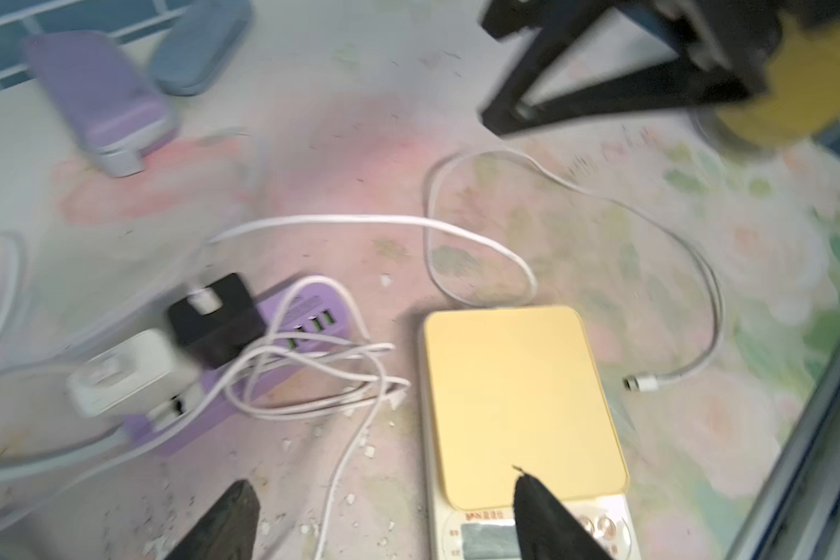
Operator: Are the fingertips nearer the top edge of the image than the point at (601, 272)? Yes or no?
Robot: No.
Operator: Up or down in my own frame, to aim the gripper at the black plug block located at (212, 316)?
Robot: It's down.
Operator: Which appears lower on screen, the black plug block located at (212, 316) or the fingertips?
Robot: The fingertips are lower in the shot.
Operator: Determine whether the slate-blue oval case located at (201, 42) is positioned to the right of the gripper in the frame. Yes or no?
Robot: no
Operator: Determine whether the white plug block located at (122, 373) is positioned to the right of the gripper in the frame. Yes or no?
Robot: no
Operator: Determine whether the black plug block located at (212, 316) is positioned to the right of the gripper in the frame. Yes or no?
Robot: no
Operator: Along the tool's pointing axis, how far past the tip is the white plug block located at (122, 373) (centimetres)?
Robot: Around 8.2 cm forward.
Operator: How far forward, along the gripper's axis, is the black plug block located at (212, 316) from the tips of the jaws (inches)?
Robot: Around 4.5 in forward.
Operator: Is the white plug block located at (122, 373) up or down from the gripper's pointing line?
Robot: Move the gripper down.
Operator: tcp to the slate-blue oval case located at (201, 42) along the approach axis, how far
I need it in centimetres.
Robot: About 37.4 cm.
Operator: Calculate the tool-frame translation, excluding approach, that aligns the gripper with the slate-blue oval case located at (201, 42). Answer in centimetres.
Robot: You'd move 18.8 cm left and 11.9 cm up.
